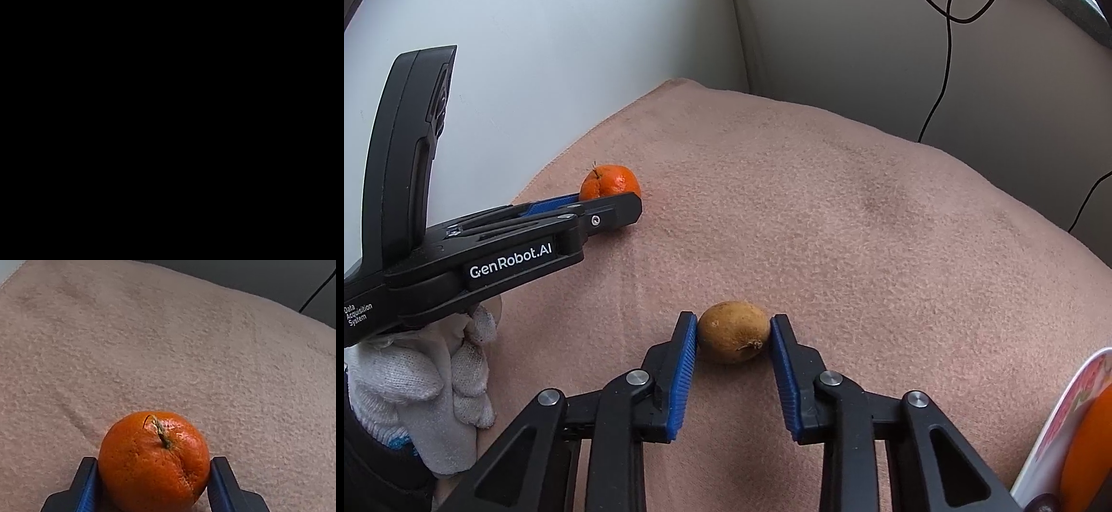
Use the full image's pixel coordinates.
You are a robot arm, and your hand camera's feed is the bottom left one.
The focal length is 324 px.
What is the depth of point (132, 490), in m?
0.10
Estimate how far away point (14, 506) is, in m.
0.10
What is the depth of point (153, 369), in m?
0.16
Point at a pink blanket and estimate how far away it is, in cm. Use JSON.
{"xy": [214, 349], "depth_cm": 18.2}
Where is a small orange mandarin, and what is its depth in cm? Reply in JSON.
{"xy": [155, 464], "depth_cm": 10.0}
